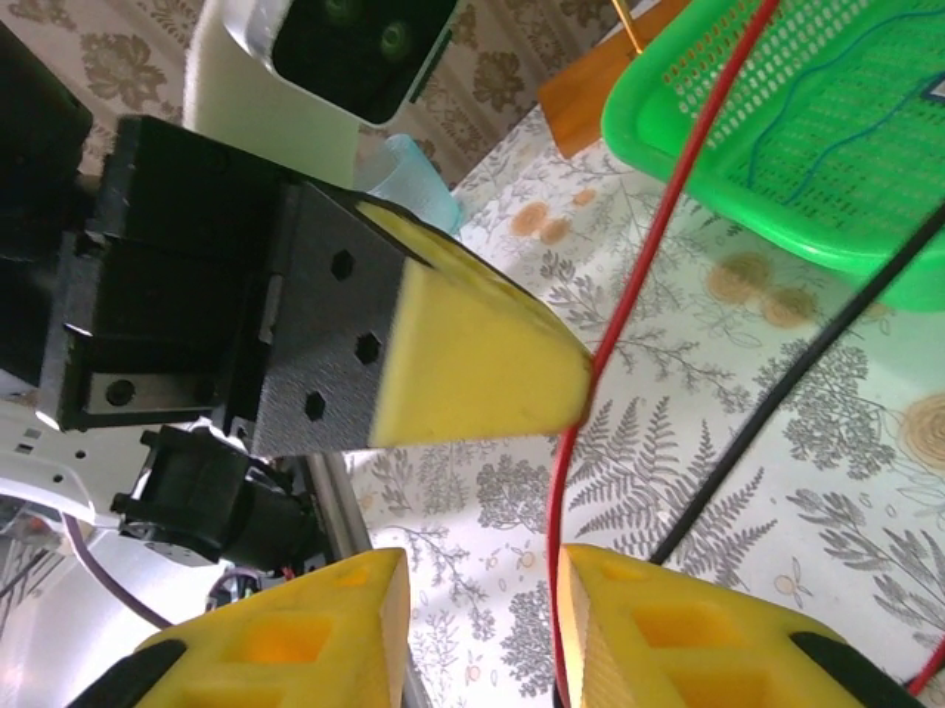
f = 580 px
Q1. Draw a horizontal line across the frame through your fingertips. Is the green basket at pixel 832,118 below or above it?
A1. above

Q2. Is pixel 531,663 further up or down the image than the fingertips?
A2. down

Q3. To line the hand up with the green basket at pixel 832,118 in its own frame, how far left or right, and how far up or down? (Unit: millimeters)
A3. right by 241, then up by 53

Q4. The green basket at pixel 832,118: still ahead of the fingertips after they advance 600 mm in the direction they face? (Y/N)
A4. N

